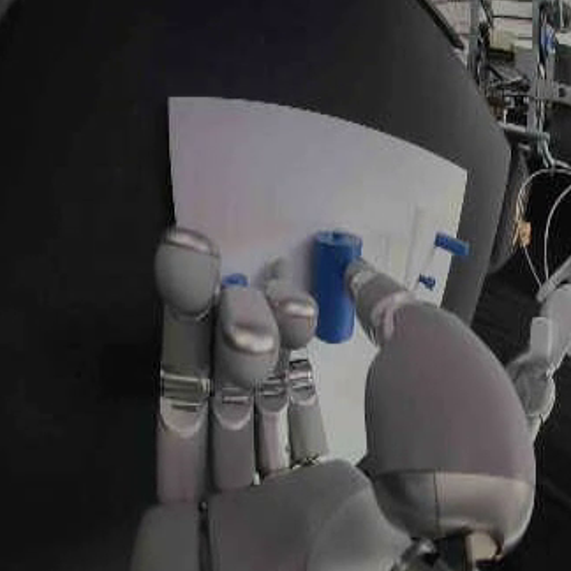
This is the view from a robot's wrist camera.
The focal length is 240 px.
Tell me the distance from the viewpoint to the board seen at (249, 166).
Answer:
12.8 cm
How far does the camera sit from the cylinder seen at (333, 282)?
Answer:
15.6 cm
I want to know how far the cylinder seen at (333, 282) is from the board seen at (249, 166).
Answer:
7.9 cm
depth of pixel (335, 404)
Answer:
23.9 cm
